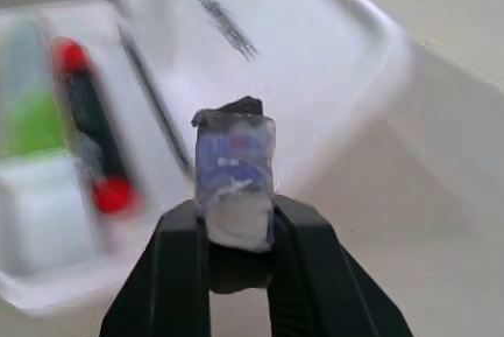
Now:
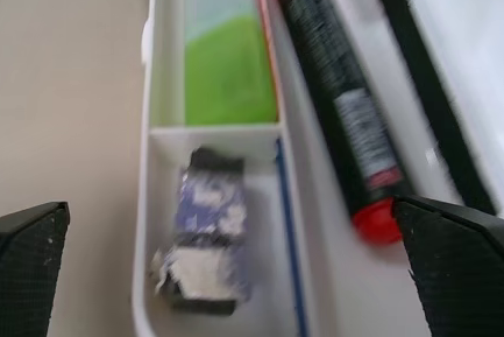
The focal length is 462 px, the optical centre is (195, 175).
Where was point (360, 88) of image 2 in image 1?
[111, 120]
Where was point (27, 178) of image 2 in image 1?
out of view
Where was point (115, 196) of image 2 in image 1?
out of view
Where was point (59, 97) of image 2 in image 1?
out of view
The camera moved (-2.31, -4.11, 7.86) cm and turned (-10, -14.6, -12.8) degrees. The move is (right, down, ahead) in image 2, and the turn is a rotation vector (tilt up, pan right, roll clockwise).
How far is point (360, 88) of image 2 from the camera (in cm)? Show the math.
Same point in image 1: (111, 120)
Lens distortion: small
With the camera's turn undone = (111, 120) rotated by (10, 14.6, 12.8) degrees = (252, 32)
Disparity in x = 252 - 360 = -108 px
Pixels from centre = 252 - 195 = 57 px
Depth = (focal length · move right - pixels from centre · move ahead) / disparity = (462 · (-2.31) - 57 · 7.86) / (-108) = (-1067.22 - 448.02) / (-108) = -1515.24 / (-108) = 14.0 cm
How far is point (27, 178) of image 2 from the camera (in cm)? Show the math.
Same point in image 1: out of view, so can't triangulate
Depth by eye ≈ 14.4 cm
